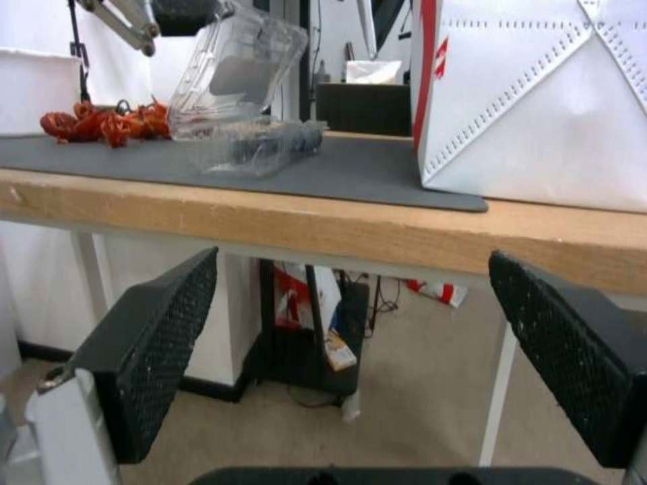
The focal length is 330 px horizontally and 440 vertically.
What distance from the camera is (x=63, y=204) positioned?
0.855 ft

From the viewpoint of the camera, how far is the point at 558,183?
24.2 centimetres

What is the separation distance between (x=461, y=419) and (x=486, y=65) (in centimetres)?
114.5

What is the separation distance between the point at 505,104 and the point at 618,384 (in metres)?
0.21

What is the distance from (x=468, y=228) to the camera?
0.20 metres

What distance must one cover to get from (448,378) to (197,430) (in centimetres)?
95.3

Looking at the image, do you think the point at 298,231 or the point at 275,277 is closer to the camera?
the point at 298,231

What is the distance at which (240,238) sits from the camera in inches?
9.09

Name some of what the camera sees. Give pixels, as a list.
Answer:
- takeout container (259, 144)

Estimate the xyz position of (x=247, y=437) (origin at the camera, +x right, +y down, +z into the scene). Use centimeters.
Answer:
(-25.3, 47.2, 105.1)

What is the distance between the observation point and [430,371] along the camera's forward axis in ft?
4.43

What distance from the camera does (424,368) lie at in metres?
1.36

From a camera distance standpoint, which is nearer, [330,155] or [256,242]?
[256,242]

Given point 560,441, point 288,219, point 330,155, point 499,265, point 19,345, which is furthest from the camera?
point 19,345

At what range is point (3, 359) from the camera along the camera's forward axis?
1284 millimetres

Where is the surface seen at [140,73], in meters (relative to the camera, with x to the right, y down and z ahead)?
(-0.530, -0.366, 0.928)

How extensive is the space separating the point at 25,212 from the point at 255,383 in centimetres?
105.9

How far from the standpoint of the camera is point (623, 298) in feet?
0.61
